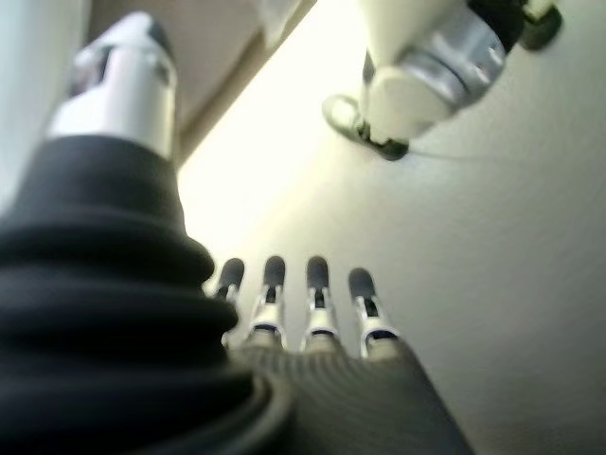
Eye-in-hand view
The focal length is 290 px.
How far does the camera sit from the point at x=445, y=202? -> about 590 mm
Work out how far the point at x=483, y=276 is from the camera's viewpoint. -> about 585 mm
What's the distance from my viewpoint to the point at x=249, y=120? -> about 605 mm
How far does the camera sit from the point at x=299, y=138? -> about 610 mm
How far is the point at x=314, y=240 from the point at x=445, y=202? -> about 263 mm
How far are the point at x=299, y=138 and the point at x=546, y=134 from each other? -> about 448 mm
